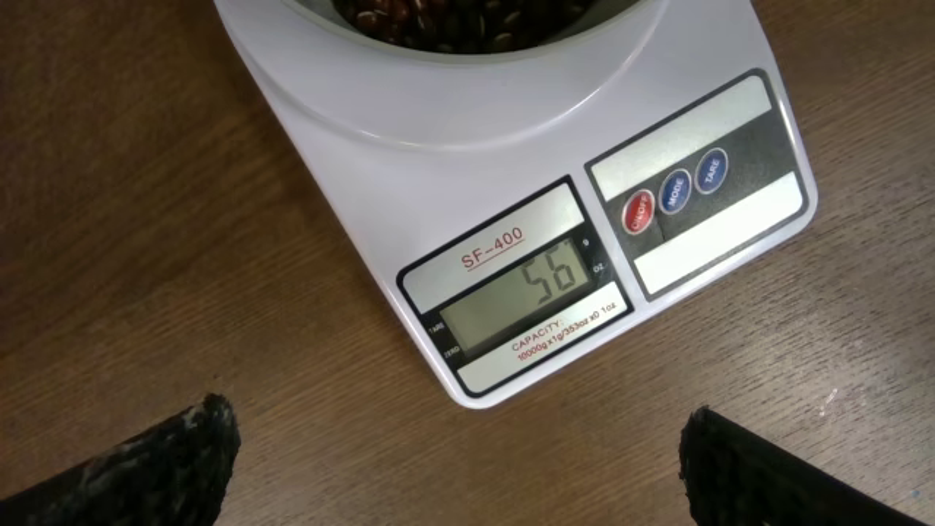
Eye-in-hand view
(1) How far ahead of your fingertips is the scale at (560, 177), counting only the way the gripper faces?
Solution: Something like 8.4 centimeters.
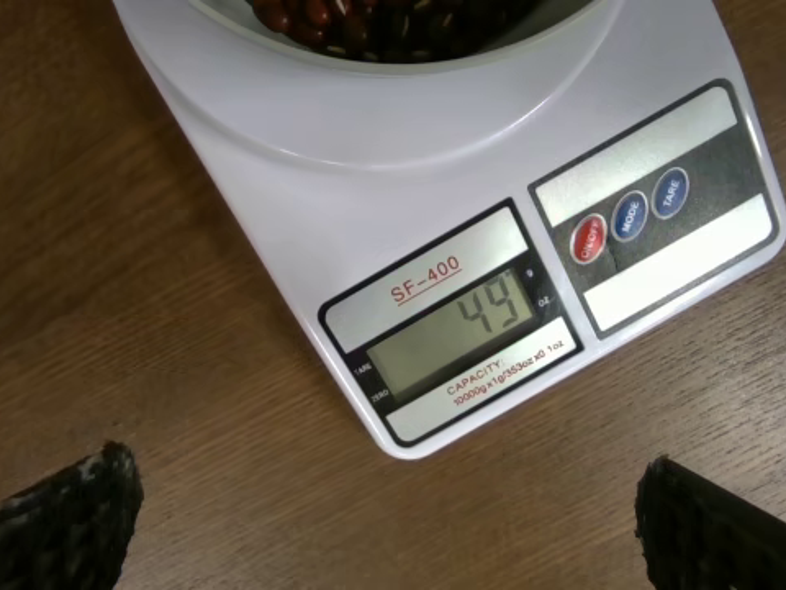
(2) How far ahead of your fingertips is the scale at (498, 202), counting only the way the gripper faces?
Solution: Something like 8.4 centimeters.
